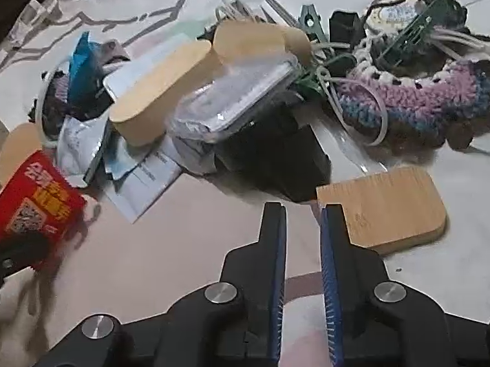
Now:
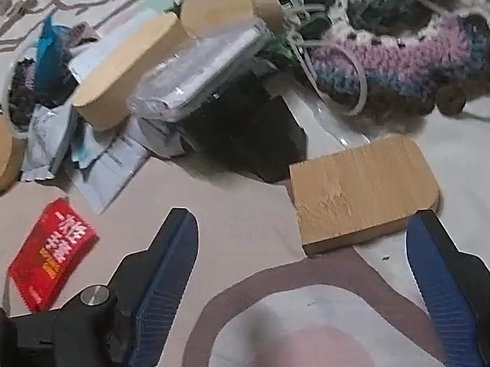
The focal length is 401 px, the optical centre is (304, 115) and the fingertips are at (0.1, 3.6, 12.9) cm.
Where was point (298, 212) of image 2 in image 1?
[322, 228]
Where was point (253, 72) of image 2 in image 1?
[285, 102]
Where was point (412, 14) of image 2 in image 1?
[429, 57]
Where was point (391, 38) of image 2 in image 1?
[410, 79]
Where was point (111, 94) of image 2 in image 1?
[149, 113]
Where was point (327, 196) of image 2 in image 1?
[349, 215]
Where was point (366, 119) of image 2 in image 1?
[385, 149]
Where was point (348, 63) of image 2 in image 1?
[372, 100]
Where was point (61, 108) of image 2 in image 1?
[94, 121]
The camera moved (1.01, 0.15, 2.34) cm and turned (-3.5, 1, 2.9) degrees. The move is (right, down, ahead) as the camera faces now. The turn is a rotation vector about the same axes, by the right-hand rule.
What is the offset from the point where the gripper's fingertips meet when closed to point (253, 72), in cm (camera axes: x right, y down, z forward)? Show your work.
In image 1: (285, 102)
Lens distortion: small
Corrected for the turn = (285, 102) rotated by (3.5, -1, -2.9) degrees = (277, 79)
Shift in x = 277 − 253 = 24 px
Pixels from centre = 277 − 304 = -27 px
Depth = (focal length × move right − pixels from centre × move ahead) / shift = (401 × 1.01 − (-27) × 2.34) / 24 = (405.01 − (-63.18)) / 24 = 468.19 / 24 = 19.5 cm
Right of the camera = (x − centre x) × depth / focal length = (253 − 304) × 19.5 / 401 = -2.5 cm
Down from the camera = (y − centre y) × depth / focal length = (72 − 115) × 19.5 / 401 = -2.1 cm
Offset = (right, down, depth) − fingertips = (-2.5, -2.1, 19.5) − (0.1, 3.6, 12.9) = (-2.6, -5.7, 6.6) cm
Between the fingers? no
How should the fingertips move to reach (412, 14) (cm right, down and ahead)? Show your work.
In image 1: (429, 57)
Lens distortion: too large to triangulate
Depth by eye ≈ 19.4 cm
Right of the camera ≈ 5.5 cm
Down from the camera ≈ -5.1 cm
Offset = (right, down, depth) − fingertips = (5.5, -5.1, 19.4) − (0.1, 3.6, 12.9) = (5.4, -8.7, 6.5) cm
Between the fingers? no
